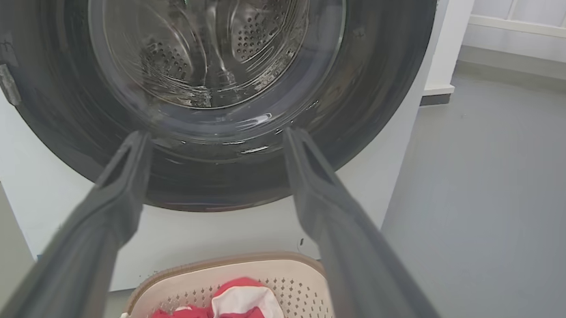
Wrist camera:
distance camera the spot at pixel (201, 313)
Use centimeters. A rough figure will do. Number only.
50

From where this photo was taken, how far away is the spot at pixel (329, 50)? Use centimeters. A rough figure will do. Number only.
44

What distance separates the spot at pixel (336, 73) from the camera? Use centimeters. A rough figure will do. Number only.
44

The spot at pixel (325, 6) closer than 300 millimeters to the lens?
No

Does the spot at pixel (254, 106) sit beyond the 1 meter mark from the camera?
No

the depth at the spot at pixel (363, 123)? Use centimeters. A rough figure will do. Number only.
47

